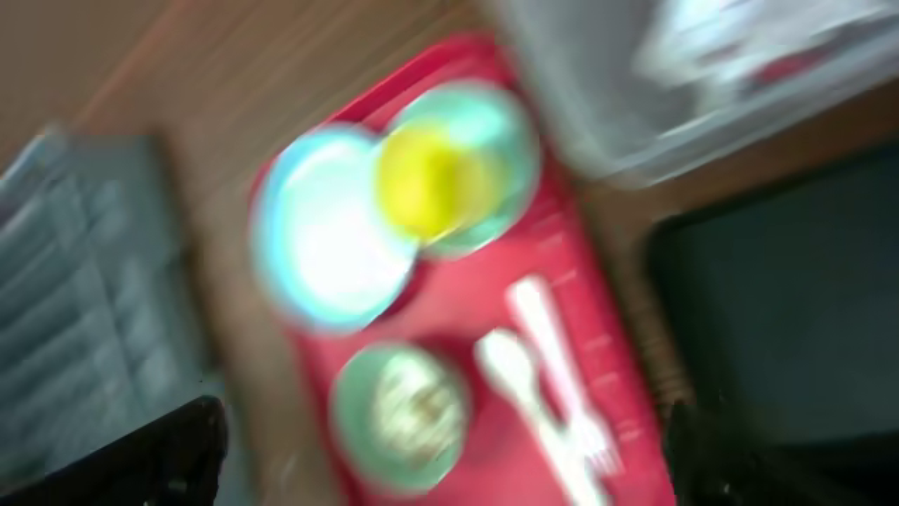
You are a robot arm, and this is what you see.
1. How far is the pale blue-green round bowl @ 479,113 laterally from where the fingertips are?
Right: 0.9in.
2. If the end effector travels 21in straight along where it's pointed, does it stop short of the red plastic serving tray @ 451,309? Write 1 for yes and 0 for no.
0
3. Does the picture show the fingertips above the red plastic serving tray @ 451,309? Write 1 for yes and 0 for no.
0.
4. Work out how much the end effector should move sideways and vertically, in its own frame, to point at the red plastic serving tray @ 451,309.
Right: 0.1in / down: 5.3in.
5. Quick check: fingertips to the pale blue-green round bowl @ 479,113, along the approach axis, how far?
11.1in.
